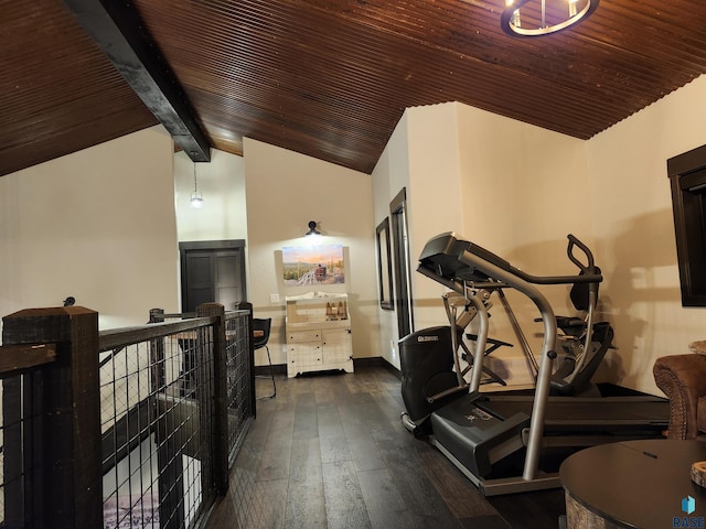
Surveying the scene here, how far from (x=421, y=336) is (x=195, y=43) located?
10.9 feet

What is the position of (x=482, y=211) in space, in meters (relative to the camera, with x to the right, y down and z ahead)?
(1.21, -0.50, 4.09)

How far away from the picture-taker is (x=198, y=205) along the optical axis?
281 inches

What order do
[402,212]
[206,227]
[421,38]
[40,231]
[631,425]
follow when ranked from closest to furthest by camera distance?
[631,425] → [421,38] → [402,212] → [40,231] → [206,227]

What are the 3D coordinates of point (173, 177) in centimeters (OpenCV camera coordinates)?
(-271, -131, 664)

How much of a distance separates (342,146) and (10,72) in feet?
11.7

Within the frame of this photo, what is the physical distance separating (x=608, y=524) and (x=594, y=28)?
2.85 m

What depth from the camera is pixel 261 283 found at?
6426 mm

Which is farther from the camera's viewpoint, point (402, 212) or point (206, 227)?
point (206, 227)

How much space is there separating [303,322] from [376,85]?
134 inches

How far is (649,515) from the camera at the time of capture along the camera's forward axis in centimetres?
110

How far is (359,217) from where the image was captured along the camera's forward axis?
6590mm

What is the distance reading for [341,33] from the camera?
10.9 feet

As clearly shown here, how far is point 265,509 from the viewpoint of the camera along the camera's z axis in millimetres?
2227

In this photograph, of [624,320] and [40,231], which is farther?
[40,231]

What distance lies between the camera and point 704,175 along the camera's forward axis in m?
3.04

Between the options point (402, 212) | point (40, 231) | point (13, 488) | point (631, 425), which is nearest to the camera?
point (13, 488)

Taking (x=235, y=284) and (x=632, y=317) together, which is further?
(x=235, y=284)

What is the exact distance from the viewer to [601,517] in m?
1.13

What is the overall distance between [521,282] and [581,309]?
2.10 meters

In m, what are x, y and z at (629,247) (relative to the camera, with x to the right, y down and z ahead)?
(2.42, -0.15, 3.83)

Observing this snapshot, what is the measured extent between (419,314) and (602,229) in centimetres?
191

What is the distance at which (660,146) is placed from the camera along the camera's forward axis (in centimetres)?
344
